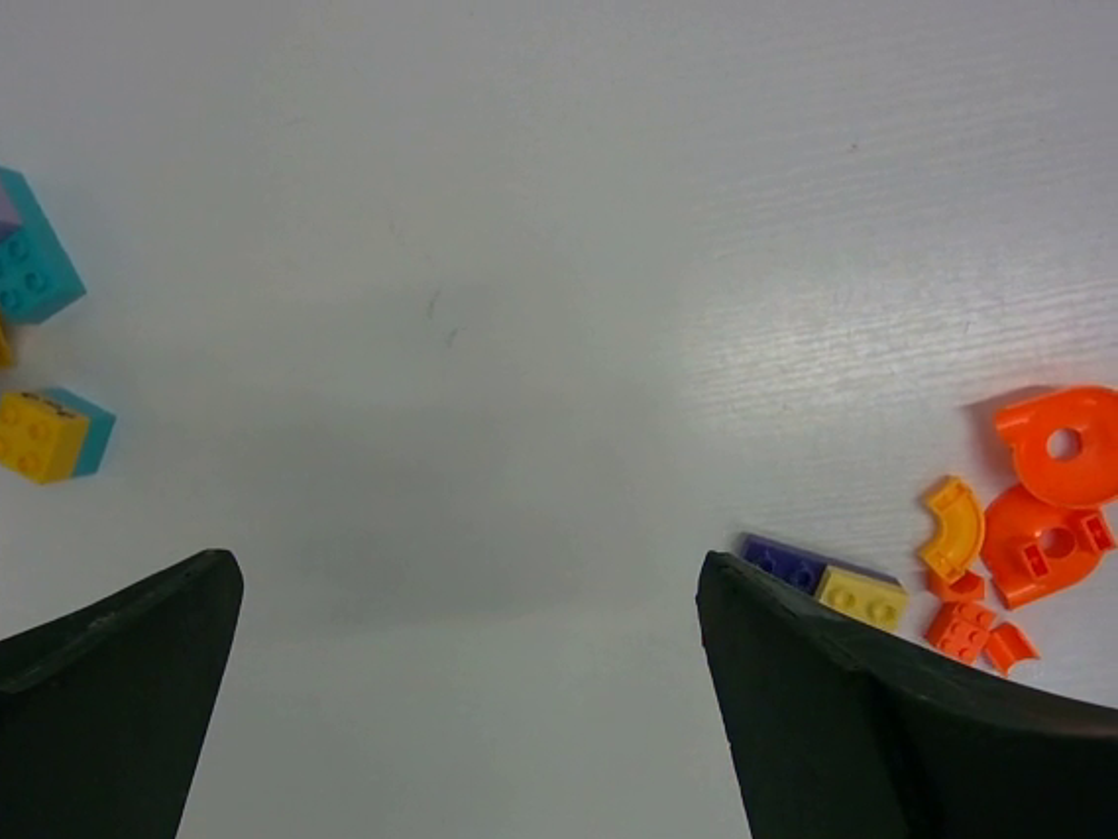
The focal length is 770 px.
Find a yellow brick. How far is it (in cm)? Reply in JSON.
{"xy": [38, 433], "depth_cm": 33.2}
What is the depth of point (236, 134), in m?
0.336
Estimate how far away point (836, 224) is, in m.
0.302
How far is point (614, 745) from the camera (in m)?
0.352
